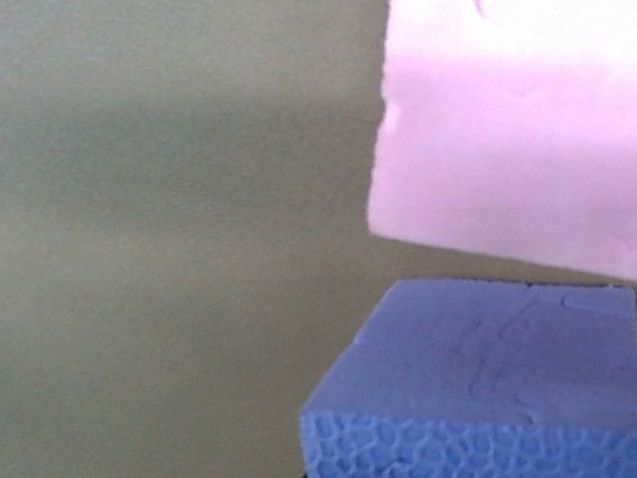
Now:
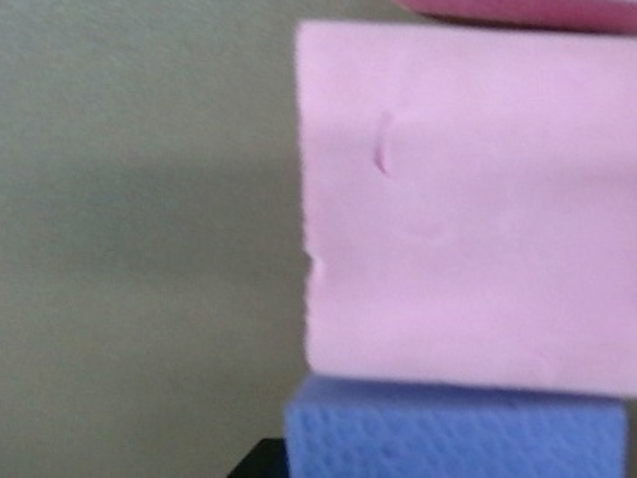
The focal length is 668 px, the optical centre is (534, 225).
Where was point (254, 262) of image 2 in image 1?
[292, 133]
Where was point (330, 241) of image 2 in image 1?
[410, 86]
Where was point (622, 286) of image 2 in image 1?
out of view
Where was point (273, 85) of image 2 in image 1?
out of view
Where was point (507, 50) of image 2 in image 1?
out of view
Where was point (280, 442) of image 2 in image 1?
on the gripper
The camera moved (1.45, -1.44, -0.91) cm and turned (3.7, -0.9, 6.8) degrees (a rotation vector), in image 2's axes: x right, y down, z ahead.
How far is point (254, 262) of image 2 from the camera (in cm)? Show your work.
Match in image 1: (292, 133)
Lens distortion: small
With the camera's turn undone = (292, 133) rotated by (-3.7, 0.9, -6.8) degrees = (299, 205)
Disparity in y = 205 − 262 = -57 px
Pixels from centre = 205 − 225 = -20 px
Depth = (focal length × move down − pixels from centre × move ahead) / disparity = (668 × (-1.44) − (-20) × (-0.91)) / (-57) = (-961.92 − 18.2) / (-57) = -980.12 / (-57) = 17.2 cm
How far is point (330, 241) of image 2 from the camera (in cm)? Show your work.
Match in image 1: (410, 86)
Lens distortion: small
With the camera's turn undone = (410, 86) rotated by (-3.7, 0.9, -6.8) degrees = (409, 145)
Disparity in y = 145 − 241 = -96 px
Pixels from centre = 145 − 225 = -80 px
Depth = (focal length × move down − pixels from centre × move ahead) / disparity = (668 × (-1.44) − (-80) × (-0.91)) / (-96) = (-961.92 − 72.8) / (-96) = -1034.72 / (-96) = 10.8 cm
